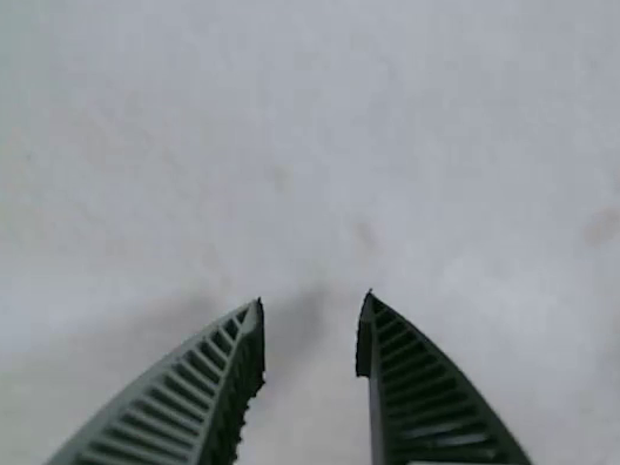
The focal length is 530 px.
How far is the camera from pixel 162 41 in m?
0.125

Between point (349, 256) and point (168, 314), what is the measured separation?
49 millimetres

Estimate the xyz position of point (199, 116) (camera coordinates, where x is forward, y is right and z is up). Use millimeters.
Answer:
(129, -27, 28)

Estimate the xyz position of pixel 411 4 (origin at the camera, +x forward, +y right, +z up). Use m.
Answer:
(0.127, 0.024, 0.055)

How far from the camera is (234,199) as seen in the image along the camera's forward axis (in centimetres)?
13.3

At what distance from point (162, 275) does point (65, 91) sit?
1.99 inches

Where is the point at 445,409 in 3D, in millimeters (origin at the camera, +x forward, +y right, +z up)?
(93, 23, -30)

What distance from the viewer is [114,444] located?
7.7cm

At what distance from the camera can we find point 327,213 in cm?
13.5

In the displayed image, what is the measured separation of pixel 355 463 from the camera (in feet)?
0.483

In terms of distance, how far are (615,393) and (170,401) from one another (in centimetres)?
12.3

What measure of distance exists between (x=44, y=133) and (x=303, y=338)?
8.3cm

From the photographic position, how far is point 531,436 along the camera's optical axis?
0.149 metres

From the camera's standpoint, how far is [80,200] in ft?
0.428

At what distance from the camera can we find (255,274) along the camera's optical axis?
13.6cm

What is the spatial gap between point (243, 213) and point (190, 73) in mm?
36

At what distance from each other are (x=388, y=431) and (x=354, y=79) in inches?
3.19

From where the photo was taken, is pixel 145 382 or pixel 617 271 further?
pixel 617 271

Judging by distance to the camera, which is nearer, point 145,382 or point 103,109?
point 145,382

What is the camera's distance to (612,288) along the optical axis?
0.468 ft
